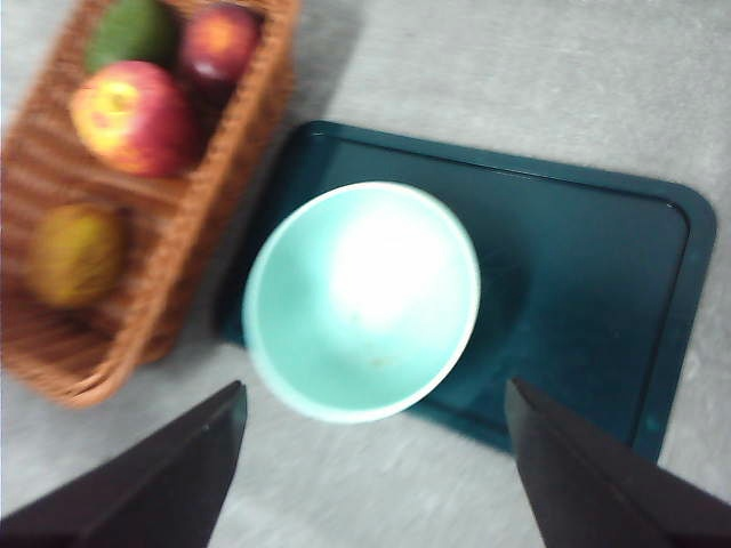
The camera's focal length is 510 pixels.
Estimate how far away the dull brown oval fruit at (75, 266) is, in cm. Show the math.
Real size ≈ 6.8 cm
Edges: (70, 308), (83, 204)
Apparent size = √((83 - 70)² + (308 - 204)²) = 105 px
Depth = focal length × real size / apparent size = 510 × 6.8 / 105 = 33.0 cm
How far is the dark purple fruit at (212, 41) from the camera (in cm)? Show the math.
Real size ≈ 4.7 cm
Edges: (184, 37), (255, 49)
Apparent size = √((255 - 184)² + (49 - 37)²) = 72 px
Depth = focal length × real size / apparent size = 510 × 4.7 / 72 = 33.3 cm
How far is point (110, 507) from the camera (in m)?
0.072
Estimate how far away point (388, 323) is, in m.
0.308
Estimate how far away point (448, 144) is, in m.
0.324
